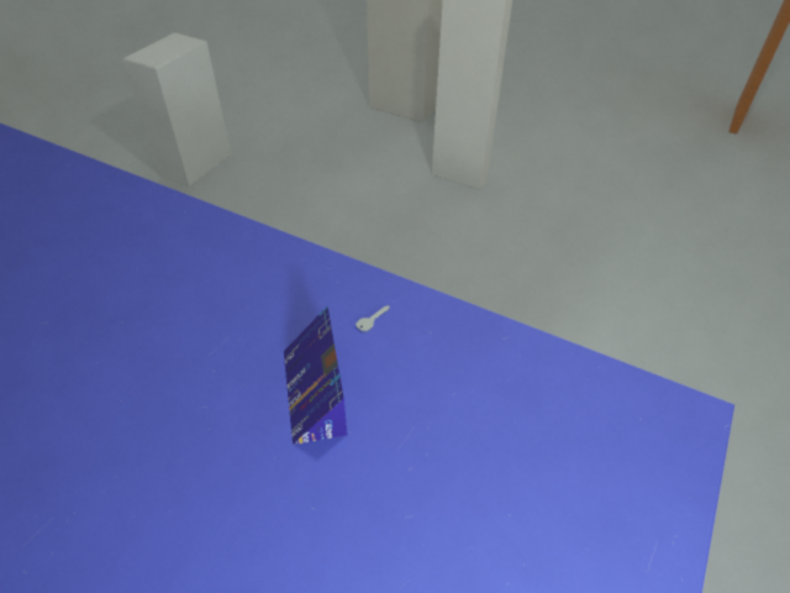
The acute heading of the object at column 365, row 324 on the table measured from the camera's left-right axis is 46°.
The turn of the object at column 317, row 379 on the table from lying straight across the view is 78°.
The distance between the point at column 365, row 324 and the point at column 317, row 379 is 12.0 centimeters.
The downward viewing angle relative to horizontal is 46°.
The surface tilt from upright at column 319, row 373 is 40°.
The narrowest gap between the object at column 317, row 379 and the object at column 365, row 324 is 3.7 centimeters.
